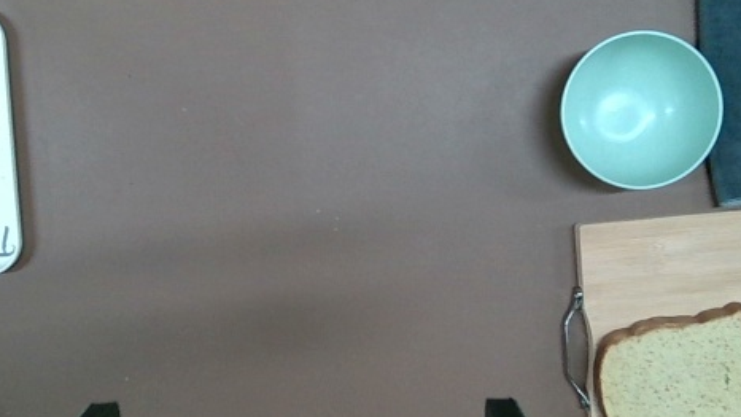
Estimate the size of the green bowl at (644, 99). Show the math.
Actual size: about 12.9 cm
Edge pixels: (562, 109), (721, 109)
Apparent size = 721 - 562 = 159 px
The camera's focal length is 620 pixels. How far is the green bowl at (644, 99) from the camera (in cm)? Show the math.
Depth = focal length * actual size / apparent size = 620 * 12.9 / 159 = 50.3 cm
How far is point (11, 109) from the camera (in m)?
0.614
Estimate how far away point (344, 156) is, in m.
0.590
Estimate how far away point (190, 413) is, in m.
0.614
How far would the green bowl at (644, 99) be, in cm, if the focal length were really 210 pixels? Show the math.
Depth = focal length * actual size / apparent size = 210 * 12.9 / 159 = 17.0 cm
